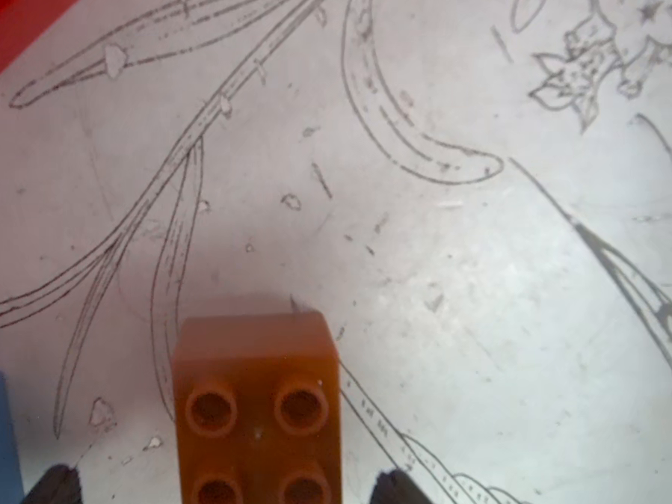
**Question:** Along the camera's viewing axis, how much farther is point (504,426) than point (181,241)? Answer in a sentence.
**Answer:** Point (504,426) sits deeper in the scene than point (181,241), by 22 millimetres.

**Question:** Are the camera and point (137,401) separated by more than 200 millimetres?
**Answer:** no

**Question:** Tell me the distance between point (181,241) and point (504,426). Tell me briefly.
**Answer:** The straight-line distance between point (181,241) and point (504,426) is 84 millimetres.

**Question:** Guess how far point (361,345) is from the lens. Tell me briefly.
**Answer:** Point (361,345) sits 119 millimetres from the camera.

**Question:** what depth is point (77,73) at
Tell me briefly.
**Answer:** The camera is separated from point (77,73) by 95 millimetres.

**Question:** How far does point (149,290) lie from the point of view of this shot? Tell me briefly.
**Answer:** Point (149,290) has a depth from the camera of 108 millimetres.

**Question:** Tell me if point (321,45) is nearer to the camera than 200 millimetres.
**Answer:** yes

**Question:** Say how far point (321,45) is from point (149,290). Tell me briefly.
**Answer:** distance from point (321,45) to point (149,290) is roughly 62 millimetres

